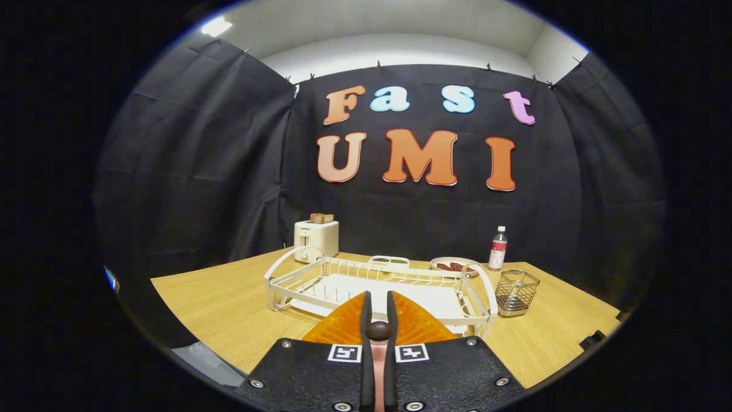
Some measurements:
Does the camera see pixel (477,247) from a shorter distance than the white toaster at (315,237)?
nope

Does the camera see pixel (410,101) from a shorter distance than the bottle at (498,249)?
nope

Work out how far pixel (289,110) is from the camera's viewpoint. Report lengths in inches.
Pixel (289,110) lies at roughly 44.3 in from the camera.

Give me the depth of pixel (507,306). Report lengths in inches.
Pixel (507,306) has a depth from the camera of 10.9 in.

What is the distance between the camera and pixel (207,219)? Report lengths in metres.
The z-distance from the camera to pixel (207,219) is 0.674 m.

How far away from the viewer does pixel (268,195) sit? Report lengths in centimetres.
The range from the camera to pixel (268,195) is 101.5 cm.

